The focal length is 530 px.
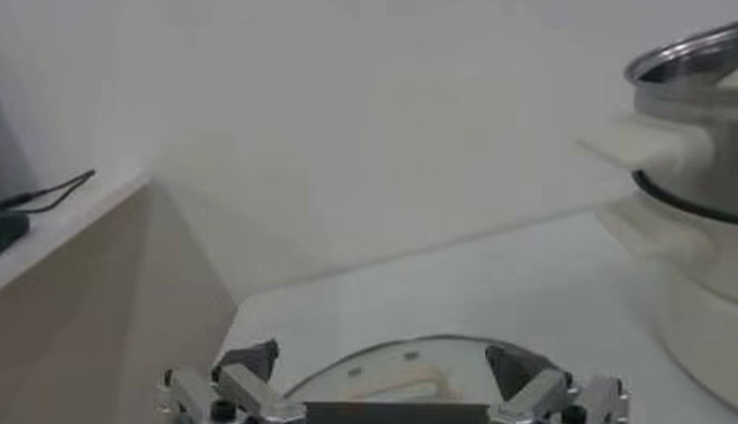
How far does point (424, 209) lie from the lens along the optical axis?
690 millimetres

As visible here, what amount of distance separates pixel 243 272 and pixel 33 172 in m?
0.300

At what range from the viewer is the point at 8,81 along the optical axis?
64.8cm

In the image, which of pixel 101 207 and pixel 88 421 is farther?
pixel 88 421

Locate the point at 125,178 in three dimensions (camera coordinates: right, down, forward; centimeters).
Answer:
(-29.8, -4.0, 64.7)

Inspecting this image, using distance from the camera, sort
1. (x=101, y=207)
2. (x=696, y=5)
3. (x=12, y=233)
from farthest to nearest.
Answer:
(x=696, y=5) → (x=101, y=207) → (x=12, y=233)

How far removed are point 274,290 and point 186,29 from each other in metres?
0.342

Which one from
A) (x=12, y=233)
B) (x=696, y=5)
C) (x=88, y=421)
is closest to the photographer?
(x=12, y=233)

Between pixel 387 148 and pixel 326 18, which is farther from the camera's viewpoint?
pixel 387 148

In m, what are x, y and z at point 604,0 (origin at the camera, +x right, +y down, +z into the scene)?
(0.265, -0.237, 0.603)

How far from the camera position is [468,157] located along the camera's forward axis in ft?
2.186

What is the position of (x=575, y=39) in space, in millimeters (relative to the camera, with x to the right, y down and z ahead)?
(238, -198, 618)

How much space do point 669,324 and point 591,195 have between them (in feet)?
1.017

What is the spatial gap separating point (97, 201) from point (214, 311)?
0.250 meters

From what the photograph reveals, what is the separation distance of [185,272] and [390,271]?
0.935 feet

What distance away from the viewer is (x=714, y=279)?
315 millimetres

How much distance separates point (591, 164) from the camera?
666 mm

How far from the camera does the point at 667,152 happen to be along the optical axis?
0.952 ft

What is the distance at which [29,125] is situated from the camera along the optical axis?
2.182 ft

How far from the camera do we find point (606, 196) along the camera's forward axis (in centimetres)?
67.8

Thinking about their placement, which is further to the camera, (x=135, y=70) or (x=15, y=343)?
(x=15, y=343)

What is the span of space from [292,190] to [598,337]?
39.9 centimetres

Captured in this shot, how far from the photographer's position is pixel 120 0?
0.616 m
